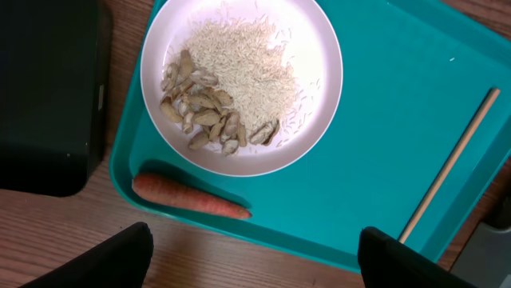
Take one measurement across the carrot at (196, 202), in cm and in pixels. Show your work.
Physical span ≈ 12.4 cm
Edge pixels: (132, 181), (245, 218)
Span in pixels = √((245 - 132)² + (218 - 181)²) = 119 px
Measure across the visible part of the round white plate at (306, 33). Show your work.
Physical span ≈ 18.6 cm
Edge pixels: (142, 88), (341, 88)
Span in pixels = 341 - 142 = 199 px
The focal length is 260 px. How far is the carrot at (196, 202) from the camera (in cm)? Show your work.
Distance from the camera = focal length × physical span / span in pixels = 260 × 12.4 / 119 = 27.1 cm
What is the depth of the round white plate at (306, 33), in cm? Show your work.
Distance from the camera = focal length × physical span / span in pixels = 260 × 18.6 / 199 = 24.3 cm
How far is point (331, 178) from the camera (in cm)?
30.1
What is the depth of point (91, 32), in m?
0.232
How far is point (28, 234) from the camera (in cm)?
28.3
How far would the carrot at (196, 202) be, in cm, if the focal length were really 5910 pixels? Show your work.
Distance from the camera = focal length × physical span / span in pixels = 5910 × 12.4 / 119 = 615.8 cm
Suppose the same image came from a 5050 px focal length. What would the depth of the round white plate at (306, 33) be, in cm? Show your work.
Distance from the camera = focal length × physical span / span in pixels = 5050 × 18.6 / 199 = 472.0 cm
